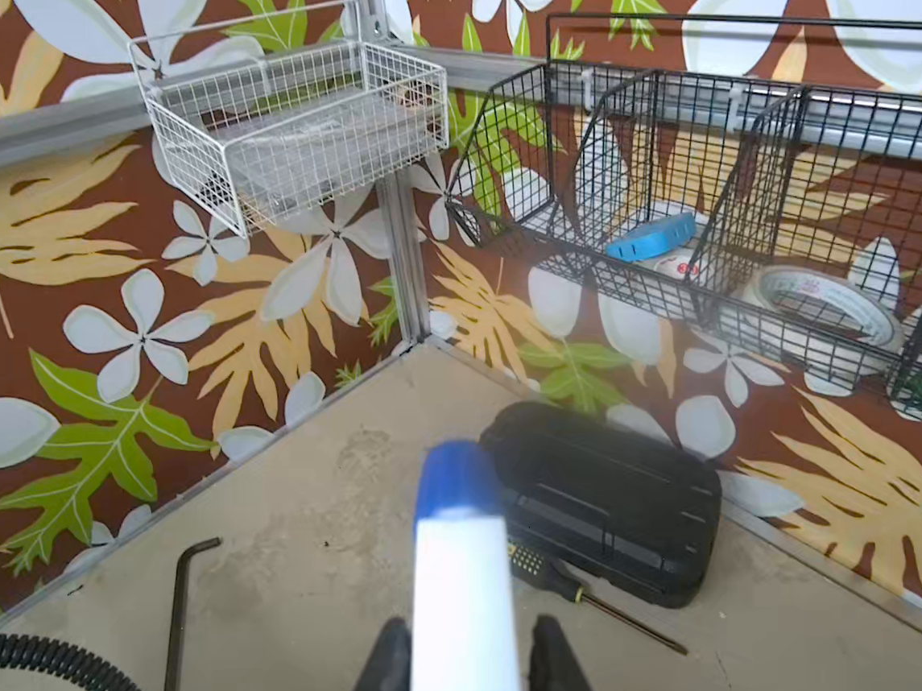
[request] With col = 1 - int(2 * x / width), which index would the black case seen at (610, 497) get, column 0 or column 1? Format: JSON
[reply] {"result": "column 0"}
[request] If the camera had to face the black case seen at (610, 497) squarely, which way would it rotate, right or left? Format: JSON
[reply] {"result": "right"}
